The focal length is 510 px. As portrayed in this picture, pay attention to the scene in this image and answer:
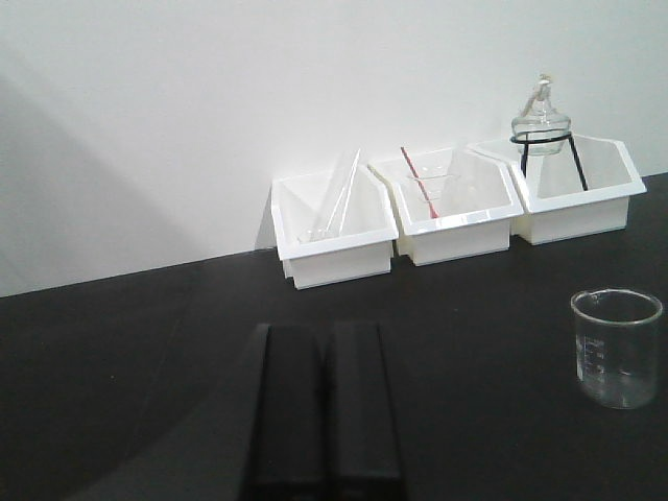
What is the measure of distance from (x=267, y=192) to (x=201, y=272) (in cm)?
16.7

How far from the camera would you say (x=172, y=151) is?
81.7 centimetres

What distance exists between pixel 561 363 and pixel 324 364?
0.40 metres

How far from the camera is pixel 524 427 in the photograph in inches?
14.67

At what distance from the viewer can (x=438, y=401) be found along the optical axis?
417 millimetres

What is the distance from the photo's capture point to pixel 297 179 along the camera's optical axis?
843mm

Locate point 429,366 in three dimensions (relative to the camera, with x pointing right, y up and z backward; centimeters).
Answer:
(9.4, -12.4, -46.3)

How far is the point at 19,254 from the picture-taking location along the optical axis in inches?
33.02

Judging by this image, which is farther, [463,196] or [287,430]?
[463,196]

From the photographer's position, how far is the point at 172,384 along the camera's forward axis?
1.669ft

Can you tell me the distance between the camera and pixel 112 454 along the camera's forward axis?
423 millimetres

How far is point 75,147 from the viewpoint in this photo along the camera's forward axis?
0.80 metres

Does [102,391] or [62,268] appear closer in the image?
[102,391]

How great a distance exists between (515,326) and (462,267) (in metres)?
0.16

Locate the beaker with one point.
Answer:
(616,348)

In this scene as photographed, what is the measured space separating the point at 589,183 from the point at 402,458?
2.525 ft

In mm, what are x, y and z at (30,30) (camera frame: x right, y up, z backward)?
(-422, 284, -748)

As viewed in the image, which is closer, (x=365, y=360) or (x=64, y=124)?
(x=365, y=360)
